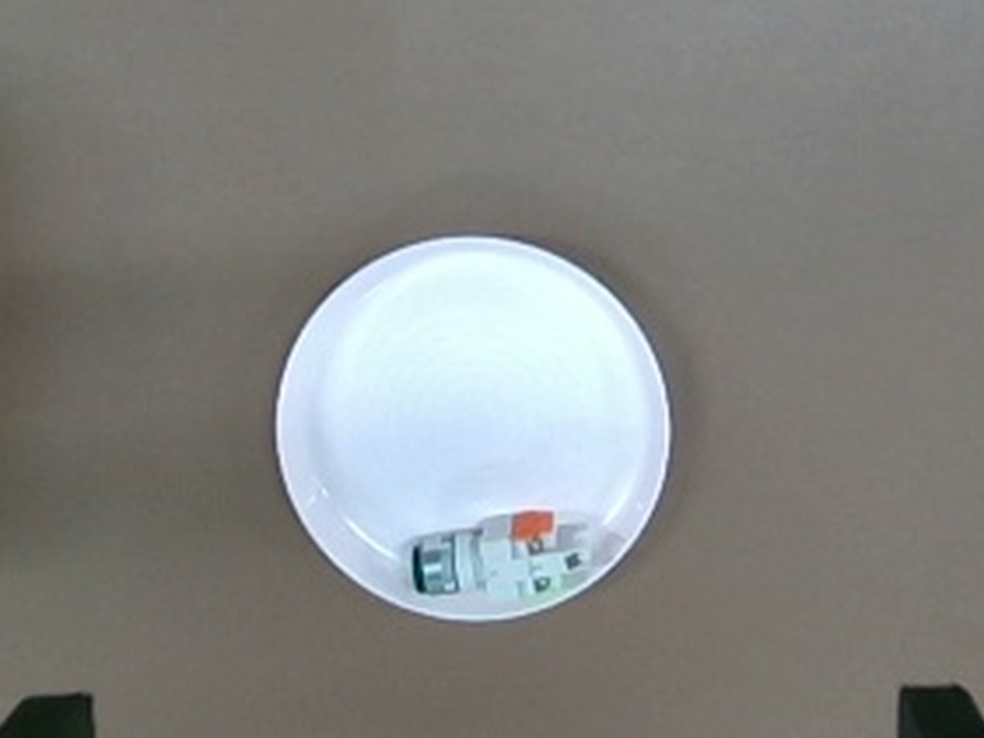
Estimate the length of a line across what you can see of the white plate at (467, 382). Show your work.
Physical span ≈ 18.1 cm
Opposite edges: (278, 430), (667, 430)
Span in the image = 667 - 278 = 389 px
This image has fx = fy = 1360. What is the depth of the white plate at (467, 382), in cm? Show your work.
Distance from the camera = focal length * physical span / span in the image = 1360 * 18.1 / 389 = 63.3 cm
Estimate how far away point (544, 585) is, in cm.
63.4
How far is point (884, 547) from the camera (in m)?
0.65
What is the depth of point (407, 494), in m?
0.65
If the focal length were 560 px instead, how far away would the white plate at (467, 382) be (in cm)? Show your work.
Distance from the camera = focal length * physical span / span in the image = 560 * 18.1 / 389 = 26.1 cm
